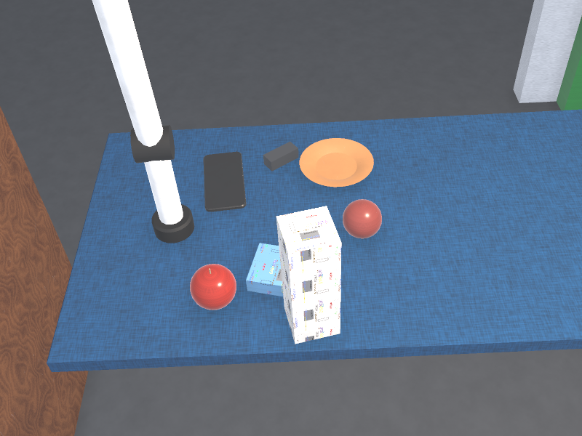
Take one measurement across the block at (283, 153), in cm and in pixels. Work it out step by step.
Actual size ≈ 7.2 cm
Opposite edges: (264, 164), (297, 147)
Size in pixels = √((297 − 264)² + (164 − 147)²) = 37 px
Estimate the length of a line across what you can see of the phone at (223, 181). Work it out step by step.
Actual size ≈ 7.2 cm
Opposite edges: (205, 183), (243, 179)
Size in pixels = √((243 − 205)² + (183 − 179)²) = 38 px
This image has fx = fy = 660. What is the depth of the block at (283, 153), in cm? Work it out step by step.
Depth = focal length × actual size / size in pixels = 660 × 7.2 / 37 = 128.4 cm
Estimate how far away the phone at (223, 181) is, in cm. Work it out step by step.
Depth = focal length × actual size / size in pixels = 660 × 7.2 / 38 = 125.1 cm
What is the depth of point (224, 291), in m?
0.996
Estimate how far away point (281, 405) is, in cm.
167.4
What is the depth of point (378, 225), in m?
1.094
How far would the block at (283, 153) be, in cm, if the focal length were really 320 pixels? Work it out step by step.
Depth = focal length × actual size / size in pixels = 320 × 7.2 / 37 = 62.3 cm
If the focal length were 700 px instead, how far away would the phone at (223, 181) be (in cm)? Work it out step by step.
Depth = focal length × actual size / size in pixels = 700 × 7.2 / 38 = 132.6 cm
